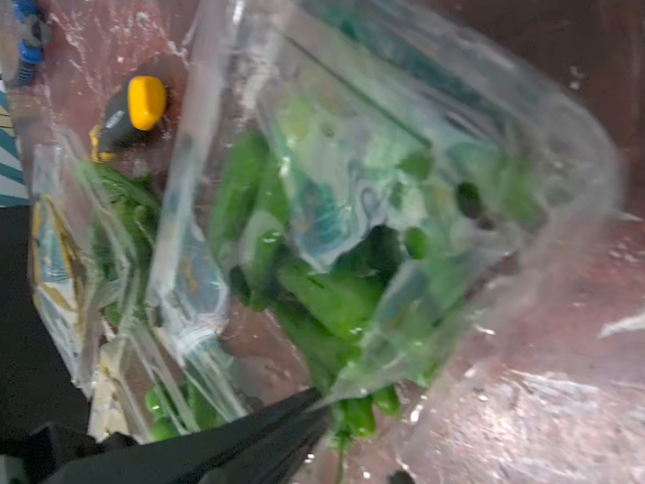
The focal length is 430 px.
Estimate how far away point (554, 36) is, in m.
0.132
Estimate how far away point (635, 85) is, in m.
0.120
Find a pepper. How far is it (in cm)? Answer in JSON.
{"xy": [337, 296], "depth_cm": 14.3}
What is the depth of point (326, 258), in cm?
14.4
